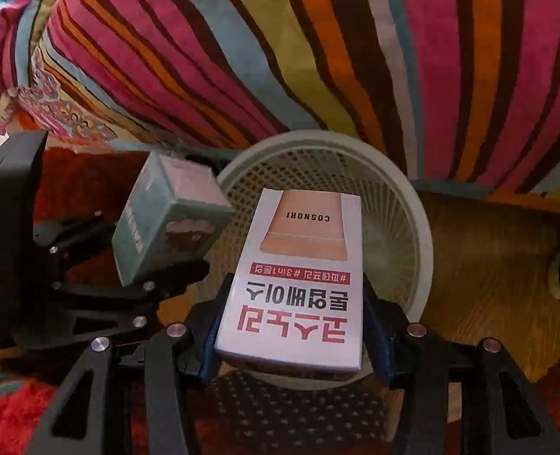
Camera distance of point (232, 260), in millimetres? Roughly 325 millimetres from the viewpoint.
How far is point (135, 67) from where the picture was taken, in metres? Roughly 0.206 metres from the viewpoint.
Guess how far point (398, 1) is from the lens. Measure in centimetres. Somewhere near 8.2 centimetres.
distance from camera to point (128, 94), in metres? Maybe 0.266 metres.
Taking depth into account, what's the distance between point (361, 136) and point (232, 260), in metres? Looks like 0.207 metres.
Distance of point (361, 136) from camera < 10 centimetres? no
